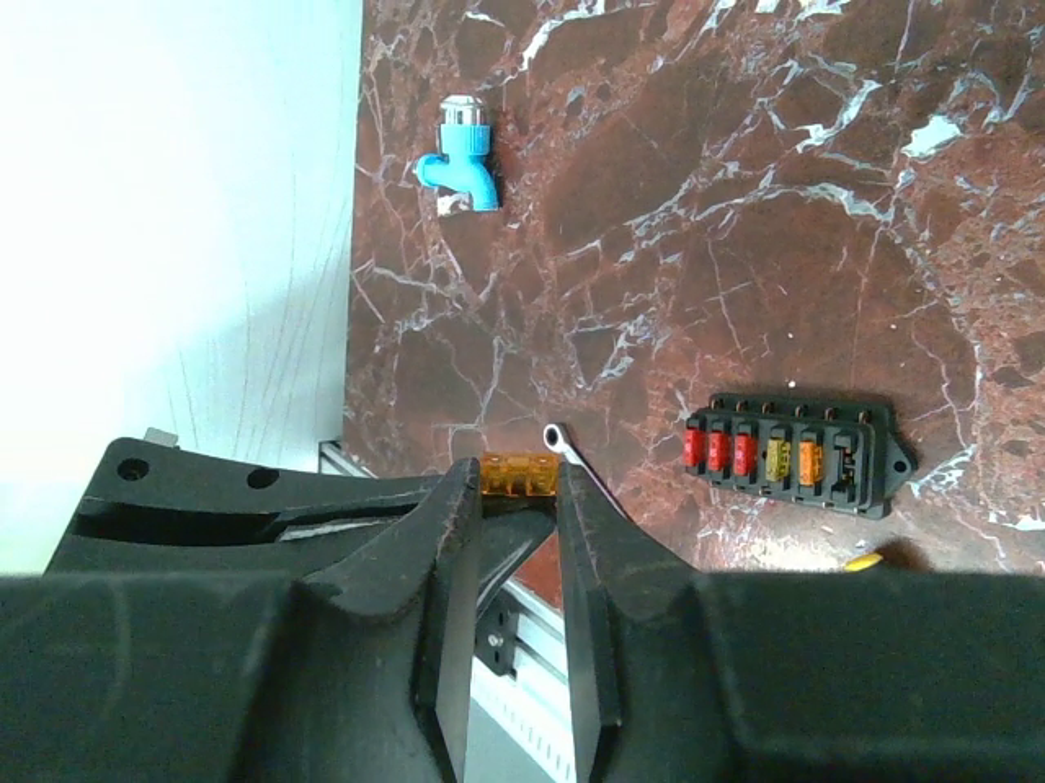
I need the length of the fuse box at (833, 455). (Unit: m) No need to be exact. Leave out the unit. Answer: 0.10
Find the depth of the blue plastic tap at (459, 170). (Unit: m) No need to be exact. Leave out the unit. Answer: 0.49
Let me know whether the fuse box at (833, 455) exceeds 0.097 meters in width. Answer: nope
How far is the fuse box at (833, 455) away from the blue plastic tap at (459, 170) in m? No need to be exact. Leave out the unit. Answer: 0.35
